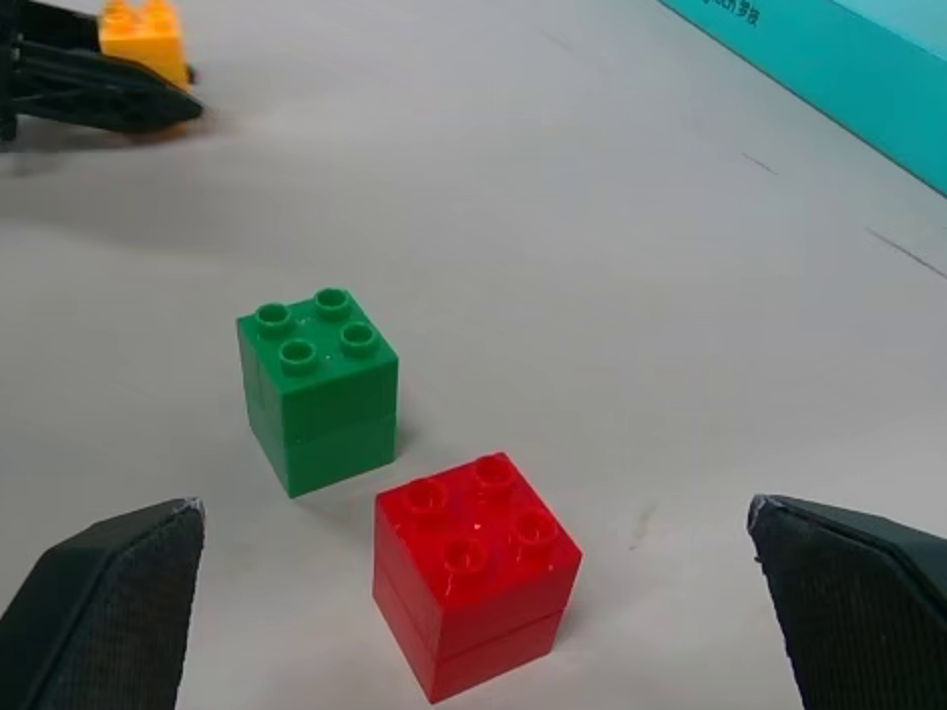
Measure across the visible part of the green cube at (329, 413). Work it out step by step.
Actual size ≈ 4.5 cm
Edge pixels: (300, 302), (346, 477)
Apparent size = √((346 - 300)² + (477 - 302)²) = 181 px
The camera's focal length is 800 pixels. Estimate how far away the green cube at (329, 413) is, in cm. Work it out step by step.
Depth = focal length · actual size / apparent size = 800 · 4.5 / 181 = 19.9 cm
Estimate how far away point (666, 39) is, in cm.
42.1
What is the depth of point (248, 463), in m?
0.208
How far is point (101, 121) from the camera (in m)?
0.299
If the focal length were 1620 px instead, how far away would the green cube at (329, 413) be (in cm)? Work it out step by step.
Depth = focal length · actual size / apparent size = 1620 · 4.5 / 181 = 40.3 cm
